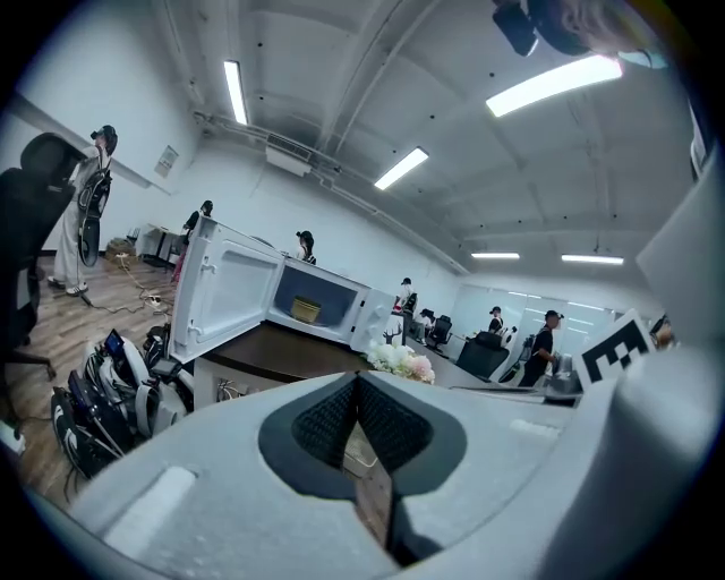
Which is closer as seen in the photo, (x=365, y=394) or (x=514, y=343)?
(x=365, y=394)

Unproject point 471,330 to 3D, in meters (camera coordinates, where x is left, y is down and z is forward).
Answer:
(-3.257, 1.243, 4.473)

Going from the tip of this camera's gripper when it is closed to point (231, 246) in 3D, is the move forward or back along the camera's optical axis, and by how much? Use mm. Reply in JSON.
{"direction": "forward", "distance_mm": 155}

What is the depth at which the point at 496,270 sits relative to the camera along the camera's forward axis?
4.432 meters

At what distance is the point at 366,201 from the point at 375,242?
3.484ft

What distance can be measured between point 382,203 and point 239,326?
418.7cm

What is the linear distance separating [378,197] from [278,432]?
4415mm

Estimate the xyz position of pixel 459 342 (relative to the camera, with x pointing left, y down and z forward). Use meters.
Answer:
(-2.890, 1.613, 4.532)

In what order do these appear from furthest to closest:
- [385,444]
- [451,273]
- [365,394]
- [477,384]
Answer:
[451,273] → [477,384] → [365,394] → [385,444]

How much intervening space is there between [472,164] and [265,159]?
4.381m

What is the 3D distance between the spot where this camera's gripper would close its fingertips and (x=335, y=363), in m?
0.436

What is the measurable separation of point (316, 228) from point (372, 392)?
4082mm

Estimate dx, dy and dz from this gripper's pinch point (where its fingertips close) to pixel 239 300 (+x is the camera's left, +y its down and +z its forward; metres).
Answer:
(0.311, -0.022, 0.263)

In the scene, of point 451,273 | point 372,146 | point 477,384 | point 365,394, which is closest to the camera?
point 365,394

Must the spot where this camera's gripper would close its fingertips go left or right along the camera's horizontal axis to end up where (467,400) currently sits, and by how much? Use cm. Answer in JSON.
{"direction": "right", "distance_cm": 4.2}

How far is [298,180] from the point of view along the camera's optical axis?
3454 mm

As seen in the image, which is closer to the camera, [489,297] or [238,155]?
[238,155]

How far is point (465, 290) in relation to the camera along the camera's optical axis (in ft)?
17.066

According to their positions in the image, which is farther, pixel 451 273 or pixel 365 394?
pixel 451 273

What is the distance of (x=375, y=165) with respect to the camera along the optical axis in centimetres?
333.8

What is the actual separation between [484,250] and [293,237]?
211.39 inches

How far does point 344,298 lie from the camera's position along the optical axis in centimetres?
73.5

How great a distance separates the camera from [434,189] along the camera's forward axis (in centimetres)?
347.1

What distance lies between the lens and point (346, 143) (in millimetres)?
2880

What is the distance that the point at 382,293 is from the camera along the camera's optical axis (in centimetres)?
63.5

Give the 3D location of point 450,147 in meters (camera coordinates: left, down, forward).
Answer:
(-1.545, -2.450, 2.282)

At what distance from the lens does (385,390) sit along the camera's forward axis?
0.081m
